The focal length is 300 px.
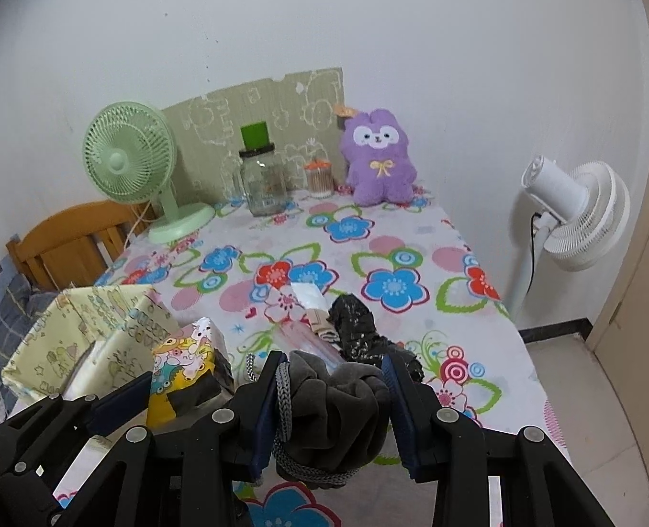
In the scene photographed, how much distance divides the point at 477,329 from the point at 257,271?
30.6 centimetres

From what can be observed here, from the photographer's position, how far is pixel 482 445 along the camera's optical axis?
0.06 meters

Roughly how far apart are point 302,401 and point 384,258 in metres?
0.33

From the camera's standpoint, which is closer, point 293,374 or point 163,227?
point 293,374

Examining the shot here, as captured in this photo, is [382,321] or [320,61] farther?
[320,61]

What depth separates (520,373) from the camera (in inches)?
8.62

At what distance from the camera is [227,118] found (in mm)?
615

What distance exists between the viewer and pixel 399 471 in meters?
0.17

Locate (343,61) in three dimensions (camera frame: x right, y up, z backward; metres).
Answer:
(0.038, 0.445, -0.538)

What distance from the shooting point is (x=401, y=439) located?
0.08 meters

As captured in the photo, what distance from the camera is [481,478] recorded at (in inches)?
1.80

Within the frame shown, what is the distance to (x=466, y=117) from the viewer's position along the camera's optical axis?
58.5 cm

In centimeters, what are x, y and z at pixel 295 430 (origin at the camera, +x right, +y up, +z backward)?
(-1.0, -5.6, -8.9)

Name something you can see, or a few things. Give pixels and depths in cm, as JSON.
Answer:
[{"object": "bunched dark grey drawstring cloth", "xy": [336, 411], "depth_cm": 8.8}]

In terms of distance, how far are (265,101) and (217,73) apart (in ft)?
0.47

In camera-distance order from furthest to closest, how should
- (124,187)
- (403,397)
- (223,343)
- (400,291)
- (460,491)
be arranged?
(124,187), (400,291), (223,343), (403,397), (460,491)

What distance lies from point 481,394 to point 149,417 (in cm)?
25.0

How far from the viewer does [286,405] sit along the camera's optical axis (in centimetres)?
8.7
